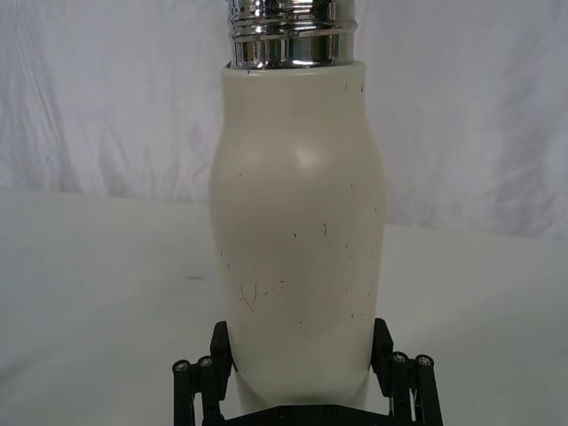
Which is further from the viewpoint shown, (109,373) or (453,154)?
(453,154)

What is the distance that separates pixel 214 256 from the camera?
40.7 cm

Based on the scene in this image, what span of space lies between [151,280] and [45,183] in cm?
44.7

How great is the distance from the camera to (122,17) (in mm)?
483

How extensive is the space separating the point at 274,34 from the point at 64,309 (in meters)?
0.346

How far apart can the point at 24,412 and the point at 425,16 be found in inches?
19.93

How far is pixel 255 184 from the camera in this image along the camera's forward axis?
0.107 m

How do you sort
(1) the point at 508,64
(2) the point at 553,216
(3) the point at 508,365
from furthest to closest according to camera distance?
(2) the point at 553,216, (1) the point at 508,64, (3) the point at 508,365

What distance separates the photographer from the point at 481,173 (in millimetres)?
435

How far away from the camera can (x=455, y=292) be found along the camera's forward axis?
32.7cm

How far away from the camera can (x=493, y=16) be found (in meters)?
0.364

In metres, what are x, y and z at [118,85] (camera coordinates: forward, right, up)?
(0.528, -0.257, 0.203)

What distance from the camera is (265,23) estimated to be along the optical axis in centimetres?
9.8

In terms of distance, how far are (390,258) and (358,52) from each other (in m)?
0.245

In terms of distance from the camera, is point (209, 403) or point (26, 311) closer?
point (209, 403)

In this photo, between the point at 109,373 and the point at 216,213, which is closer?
the point at 216,213

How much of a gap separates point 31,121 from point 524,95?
74.5 centimetres

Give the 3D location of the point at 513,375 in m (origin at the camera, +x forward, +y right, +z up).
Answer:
(0.240, 0.157, -0.109)

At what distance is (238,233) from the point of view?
11.5cm

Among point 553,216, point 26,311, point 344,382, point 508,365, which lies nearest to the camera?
point 344,382

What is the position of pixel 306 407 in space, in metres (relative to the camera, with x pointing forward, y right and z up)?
(0.124, 0.007, -0.067)

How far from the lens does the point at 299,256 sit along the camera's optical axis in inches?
4.47

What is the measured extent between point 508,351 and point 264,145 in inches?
10.33
